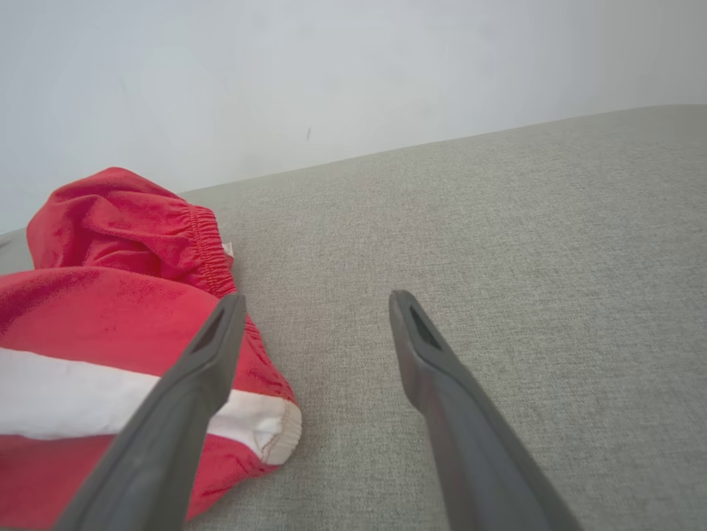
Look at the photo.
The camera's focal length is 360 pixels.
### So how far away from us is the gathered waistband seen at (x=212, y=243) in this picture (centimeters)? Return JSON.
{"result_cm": 22.9}

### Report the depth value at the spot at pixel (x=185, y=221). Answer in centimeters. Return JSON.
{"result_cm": 23.0}

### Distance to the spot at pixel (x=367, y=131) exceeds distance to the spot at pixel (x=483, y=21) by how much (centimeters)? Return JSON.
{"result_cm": 8.3}

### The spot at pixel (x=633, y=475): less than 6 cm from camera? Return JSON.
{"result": false}

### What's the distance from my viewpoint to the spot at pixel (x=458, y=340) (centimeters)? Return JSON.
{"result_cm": 18.1}

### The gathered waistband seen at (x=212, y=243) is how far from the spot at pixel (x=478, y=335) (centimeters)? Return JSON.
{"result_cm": 16.7}

